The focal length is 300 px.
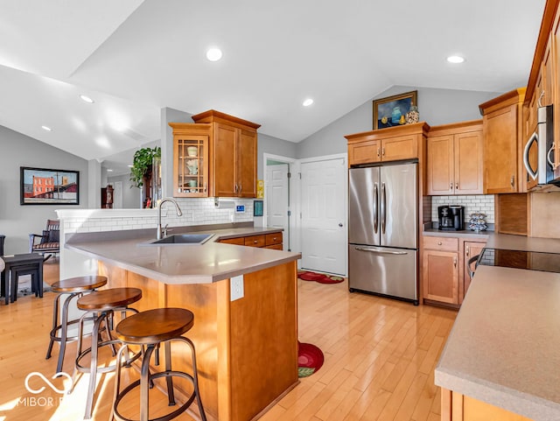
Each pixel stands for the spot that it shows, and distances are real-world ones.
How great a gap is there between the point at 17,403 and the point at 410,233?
3.77 m

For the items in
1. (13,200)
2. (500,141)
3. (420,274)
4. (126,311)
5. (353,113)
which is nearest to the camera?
(126,311)

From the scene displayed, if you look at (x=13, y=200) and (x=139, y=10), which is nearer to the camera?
(x=139, y=10)

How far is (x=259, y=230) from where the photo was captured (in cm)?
395

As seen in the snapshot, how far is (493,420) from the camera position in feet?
1.86

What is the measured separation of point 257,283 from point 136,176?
10.1 feet

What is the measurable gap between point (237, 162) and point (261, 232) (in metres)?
0.97

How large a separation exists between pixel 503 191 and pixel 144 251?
3.41 m

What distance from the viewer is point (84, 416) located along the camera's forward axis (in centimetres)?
173

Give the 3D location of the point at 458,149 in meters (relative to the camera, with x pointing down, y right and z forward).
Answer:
(-0.73, 2.11, 3.54)

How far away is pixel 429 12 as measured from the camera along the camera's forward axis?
2.38m

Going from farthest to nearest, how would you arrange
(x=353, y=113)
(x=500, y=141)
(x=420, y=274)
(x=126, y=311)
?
(x=353, y=113)
(x=420, y=274)
(x=500, y=141)
(x=126, y=311)

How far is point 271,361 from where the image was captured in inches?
70.9

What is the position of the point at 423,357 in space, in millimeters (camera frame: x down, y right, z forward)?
(1173, 1142, 2379)

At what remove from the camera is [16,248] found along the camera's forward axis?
20.9ft

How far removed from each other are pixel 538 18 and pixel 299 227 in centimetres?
399

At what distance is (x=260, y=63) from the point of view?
3221 mm

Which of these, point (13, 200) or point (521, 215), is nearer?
point (521, 215)

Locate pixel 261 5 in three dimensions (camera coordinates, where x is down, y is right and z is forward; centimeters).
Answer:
(-171, -16, 250)

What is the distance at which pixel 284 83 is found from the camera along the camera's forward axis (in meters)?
3.71

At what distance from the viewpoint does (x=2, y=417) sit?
5.65ft

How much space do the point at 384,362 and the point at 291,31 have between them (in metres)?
3.05

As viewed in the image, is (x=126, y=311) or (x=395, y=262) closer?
(x=126, y=311)
